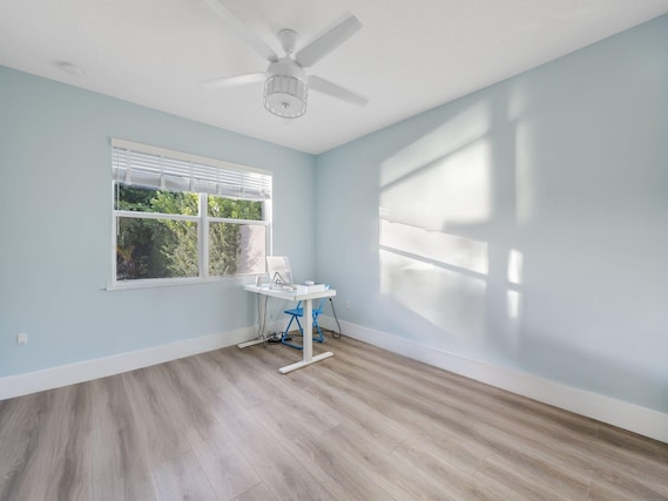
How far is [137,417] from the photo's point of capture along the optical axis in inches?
84.6

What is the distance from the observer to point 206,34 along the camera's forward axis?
78.2 inches

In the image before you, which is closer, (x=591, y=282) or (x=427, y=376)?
(x=591, y=282)

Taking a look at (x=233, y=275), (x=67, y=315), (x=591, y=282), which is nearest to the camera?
(x=591, y=282)

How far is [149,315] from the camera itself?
305 cm

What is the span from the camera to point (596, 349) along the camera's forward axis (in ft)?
6.95

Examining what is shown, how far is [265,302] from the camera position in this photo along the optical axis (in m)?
3.85

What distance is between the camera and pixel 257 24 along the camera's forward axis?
6.18 ft

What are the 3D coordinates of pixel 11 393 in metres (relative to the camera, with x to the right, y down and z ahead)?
(-2.68, 1.19, 2.35)

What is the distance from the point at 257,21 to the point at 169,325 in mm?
2989

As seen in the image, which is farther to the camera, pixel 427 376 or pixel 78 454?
pixel 427 376

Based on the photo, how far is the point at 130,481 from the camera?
5.13 feet

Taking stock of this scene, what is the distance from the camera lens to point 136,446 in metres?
1.84

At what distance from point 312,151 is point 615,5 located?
337cm

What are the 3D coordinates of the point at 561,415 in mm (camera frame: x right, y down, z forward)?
(1716, 1247, 2176)

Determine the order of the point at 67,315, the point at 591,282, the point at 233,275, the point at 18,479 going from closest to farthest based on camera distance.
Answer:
the point at 18,479
the point at 591,282
the point at 67,315
the point at 233,275

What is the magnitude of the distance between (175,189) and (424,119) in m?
2.88

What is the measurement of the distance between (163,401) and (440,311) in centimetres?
268

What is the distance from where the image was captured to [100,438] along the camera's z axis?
6.26 feet

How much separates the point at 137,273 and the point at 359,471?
9.31 feet

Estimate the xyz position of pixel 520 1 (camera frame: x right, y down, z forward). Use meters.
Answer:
(1.12, -1.49, 1.72)

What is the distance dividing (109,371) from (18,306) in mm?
936
